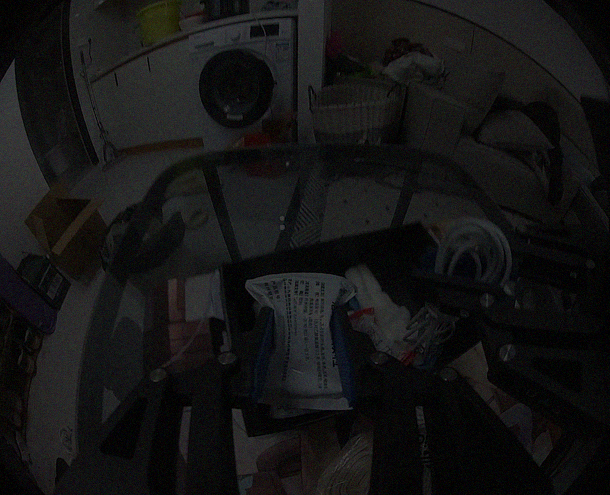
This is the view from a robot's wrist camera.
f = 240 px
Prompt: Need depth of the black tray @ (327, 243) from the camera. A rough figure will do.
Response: I'd say 0.18 meters.

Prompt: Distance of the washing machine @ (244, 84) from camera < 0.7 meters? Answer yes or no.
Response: No.

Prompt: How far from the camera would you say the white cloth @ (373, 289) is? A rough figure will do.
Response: Around 0.20 meters.

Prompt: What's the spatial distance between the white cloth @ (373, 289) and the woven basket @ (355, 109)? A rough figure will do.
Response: 0.93 meters or so.

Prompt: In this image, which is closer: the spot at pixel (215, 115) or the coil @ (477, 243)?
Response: It's the coil @ (477, 243).

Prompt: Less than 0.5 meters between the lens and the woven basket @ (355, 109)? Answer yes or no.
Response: No.

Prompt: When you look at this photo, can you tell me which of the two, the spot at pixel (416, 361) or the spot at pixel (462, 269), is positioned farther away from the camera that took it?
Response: The spot at pixel (416, 361) is farther.

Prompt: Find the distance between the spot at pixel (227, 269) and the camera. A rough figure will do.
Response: Maybe 0.16 meters.

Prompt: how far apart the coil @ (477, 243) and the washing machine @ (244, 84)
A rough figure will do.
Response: They're about 1.38 meters apart.

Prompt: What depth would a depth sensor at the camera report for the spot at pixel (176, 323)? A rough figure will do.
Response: That's 0.20 meters.

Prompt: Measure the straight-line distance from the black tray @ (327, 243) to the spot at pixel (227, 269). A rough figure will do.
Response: It's about 0.08 meters.

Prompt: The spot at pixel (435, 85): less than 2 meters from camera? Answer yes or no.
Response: Yes.

